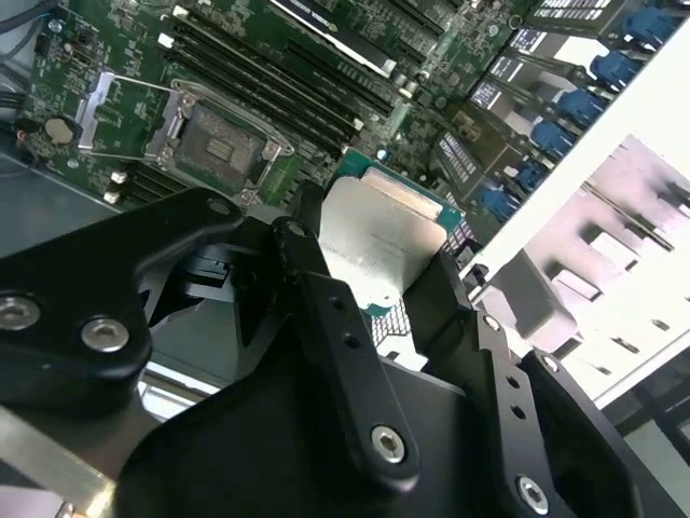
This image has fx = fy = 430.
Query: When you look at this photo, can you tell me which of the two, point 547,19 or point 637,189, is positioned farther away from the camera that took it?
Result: Point 637,189.
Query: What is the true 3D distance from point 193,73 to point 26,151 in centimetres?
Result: About 15.7 cm.
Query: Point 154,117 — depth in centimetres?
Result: About 33.1 cm.
